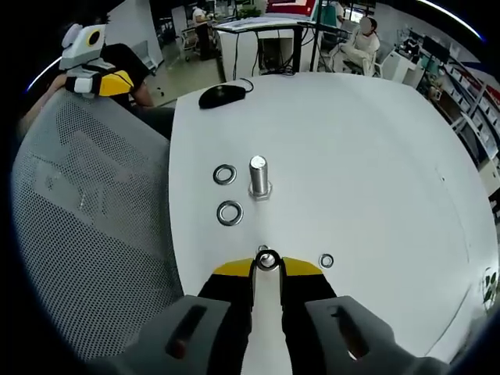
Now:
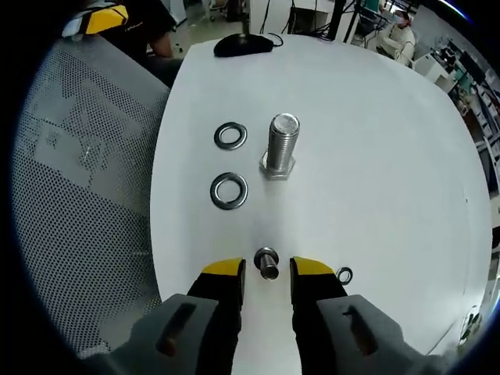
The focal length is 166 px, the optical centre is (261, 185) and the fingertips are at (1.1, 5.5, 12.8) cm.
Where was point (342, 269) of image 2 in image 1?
[324, 255]
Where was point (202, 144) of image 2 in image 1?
[205, 183]
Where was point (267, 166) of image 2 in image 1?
[253, 192]
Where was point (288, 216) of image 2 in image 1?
[274, 224]
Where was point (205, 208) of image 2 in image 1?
[214, 227]
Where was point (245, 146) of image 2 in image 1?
[236, 180]
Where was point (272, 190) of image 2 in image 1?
[259, 207]
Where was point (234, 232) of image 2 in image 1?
[238, 240]
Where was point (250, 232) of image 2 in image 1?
[248, 239]
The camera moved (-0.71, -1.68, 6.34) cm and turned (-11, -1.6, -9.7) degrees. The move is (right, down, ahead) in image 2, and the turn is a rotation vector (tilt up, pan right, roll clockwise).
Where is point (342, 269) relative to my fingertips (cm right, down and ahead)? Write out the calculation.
In image 1: (324, 255)
Lens distortion: too large to triangulate
Depth by eye ≈ 12.9 cm
Right of the camera ≈ 7.7 cm
Down from the camera ≈ 8.0 cm
From the fingertips = (right, down, depth) - fingertips = (7.7, 8.0, 12.9) - (1.1, 5.5, 12.8) = (6.6, 2.5, 0.1) cm
Would the fingertips close on that exact spot? no
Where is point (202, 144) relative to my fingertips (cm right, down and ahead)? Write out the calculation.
In image 1: (205, 183)
Lens distortion: small
With the camera's turn undone = (205, 183) rotated by (11, 1.6, 9.7) degrees = (213, 142)
Parallax in x = 213 - 202 = 11 px
Pixels from centre = 213 - 261 = -48 px
Depth = (focal length * move right - pixels from centre * move ahead) / parallax = (166 * (-0.71) - (-48) * 6.34) / 11 = (-117.86 - (-304.32)) / 11 = 186.46 / 11 = 17.0 cm
Right of the camera ≈ -6.4 cm
Down from the camera ≈ -4.6 cm
From the fingertips = (right, down, depth) - fingertips = (-6.4, -4.6, 17.0) - (1.1, 5.5, 12.8) = (-7.5, -10.1, 4.2) cm
Would the fingertips close on that exact spot? no
